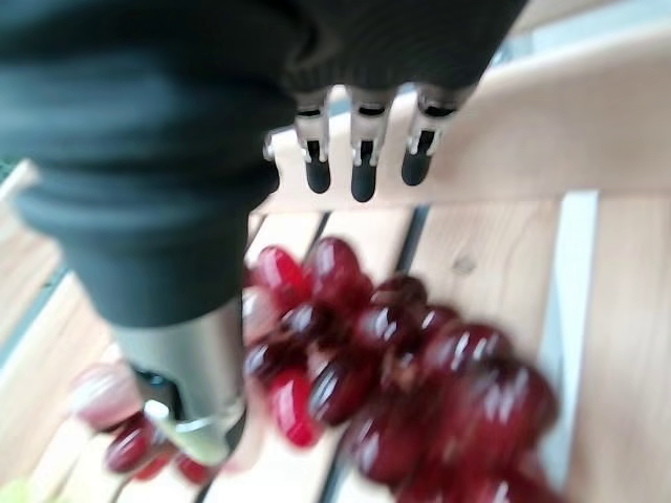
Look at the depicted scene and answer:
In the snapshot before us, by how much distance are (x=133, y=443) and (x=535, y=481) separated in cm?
15.1

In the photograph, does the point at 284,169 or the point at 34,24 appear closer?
the point at 34,24

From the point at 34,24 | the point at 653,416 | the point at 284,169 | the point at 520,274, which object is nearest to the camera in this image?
the point at 34,24

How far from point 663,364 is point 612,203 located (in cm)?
7.4

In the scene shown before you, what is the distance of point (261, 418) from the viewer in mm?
141

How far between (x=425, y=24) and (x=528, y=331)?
0.134 metres

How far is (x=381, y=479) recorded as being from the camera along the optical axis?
10.5 cm

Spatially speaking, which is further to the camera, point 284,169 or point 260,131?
point 284,169

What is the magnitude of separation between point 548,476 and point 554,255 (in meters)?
0.093

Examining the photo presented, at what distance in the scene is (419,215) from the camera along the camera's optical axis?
206 millimetres

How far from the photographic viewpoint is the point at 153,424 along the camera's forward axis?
14.7cm

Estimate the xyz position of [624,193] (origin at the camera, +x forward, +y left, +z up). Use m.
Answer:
(0.150, -0.138, 0.034)

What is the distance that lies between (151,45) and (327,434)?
16.6 cm

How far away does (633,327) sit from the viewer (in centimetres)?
12.7

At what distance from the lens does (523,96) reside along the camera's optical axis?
0.133 m

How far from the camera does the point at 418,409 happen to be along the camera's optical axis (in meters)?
0.109

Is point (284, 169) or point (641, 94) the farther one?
point (284, 169)

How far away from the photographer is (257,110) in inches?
2.05

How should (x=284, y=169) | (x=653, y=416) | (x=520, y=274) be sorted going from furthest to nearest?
(x=284, y=169) → (x=520, y=274) → (x=653, y=416)

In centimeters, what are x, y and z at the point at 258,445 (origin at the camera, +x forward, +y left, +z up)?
(14.6, 2.7, -7.8)

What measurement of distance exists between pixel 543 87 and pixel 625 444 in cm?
13.3

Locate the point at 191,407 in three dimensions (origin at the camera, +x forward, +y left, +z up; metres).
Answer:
(0.084, 0.032, -0.035)

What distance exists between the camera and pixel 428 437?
105mm
